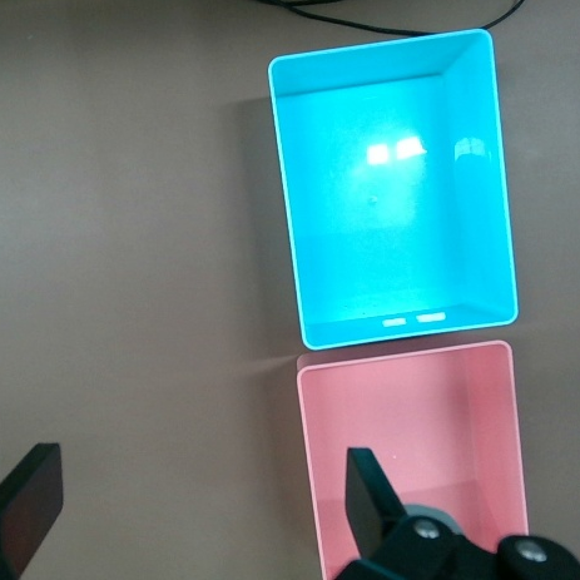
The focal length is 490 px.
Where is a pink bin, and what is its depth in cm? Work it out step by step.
Location: (435, 414)
Opposite edges: (310, 474), (518, 446)
Apparent size = sqrt((518 - 310)^2 + (474 - 446)^2) = 210 px
True size: about 25.4 cm
Distance from the camera = focal length * true size / apparent size = 490 * 25.4 / 210 = 59.3 cm
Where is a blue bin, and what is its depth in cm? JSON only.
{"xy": [391, 150], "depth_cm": 62.4}
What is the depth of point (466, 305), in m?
0.628
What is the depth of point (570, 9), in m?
0.608
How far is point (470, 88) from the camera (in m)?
0.564
